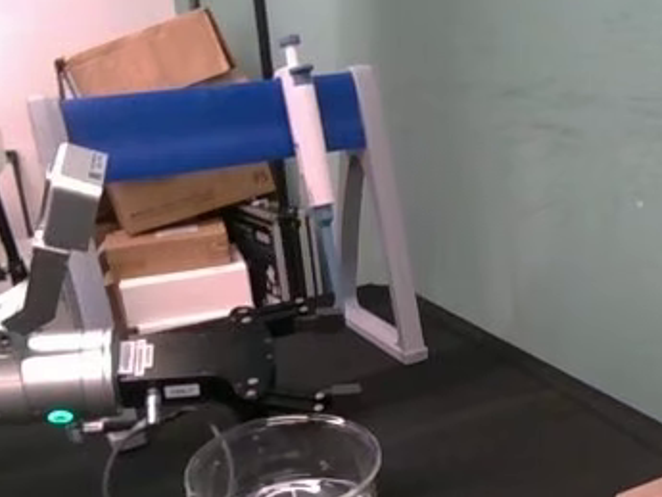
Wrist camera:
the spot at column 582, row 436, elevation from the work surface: 0.0 centimeters.
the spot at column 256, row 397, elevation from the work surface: 10.7 centimeters.
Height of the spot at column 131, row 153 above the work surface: 22.8 centimeters.
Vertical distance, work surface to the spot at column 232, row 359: 12.1 centimeters.
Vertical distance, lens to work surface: 31.4 centimeters.
